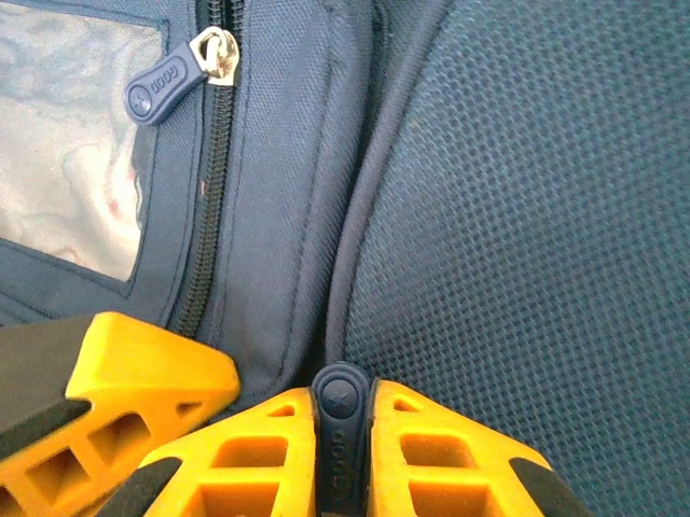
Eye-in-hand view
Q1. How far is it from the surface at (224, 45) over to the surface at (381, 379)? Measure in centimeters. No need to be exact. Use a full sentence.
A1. The segment joining the surface at (224, 45) and the surface at (381, 379) has a length of 10 cm.

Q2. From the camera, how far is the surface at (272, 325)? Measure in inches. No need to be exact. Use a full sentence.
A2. Measured from the camera, the surface at (272, 325) is 4 in away.

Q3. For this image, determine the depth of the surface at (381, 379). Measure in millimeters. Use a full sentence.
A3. The estimated depth of the surface at (381, 379) from the camera is 95 mm.

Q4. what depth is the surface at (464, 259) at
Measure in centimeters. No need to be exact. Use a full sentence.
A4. The surface at (464, 259) has a depth from the camera of 9 cm.

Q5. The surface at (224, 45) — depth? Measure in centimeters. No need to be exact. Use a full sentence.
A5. The surface at (224, 45) lies at roughly 12 cm from the camera.

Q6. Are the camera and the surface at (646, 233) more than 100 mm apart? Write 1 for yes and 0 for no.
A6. 0

